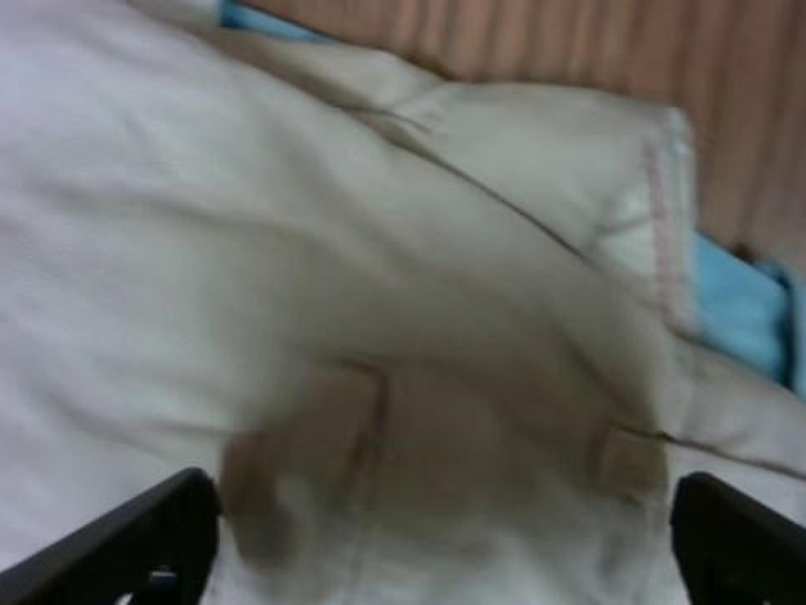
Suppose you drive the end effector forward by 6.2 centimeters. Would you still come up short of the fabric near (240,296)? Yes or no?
No.
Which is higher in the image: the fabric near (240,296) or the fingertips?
The fabric near (240,296).
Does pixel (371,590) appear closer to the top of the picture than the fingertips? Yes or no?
No.
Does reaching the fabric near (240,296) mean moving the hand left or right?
Left.
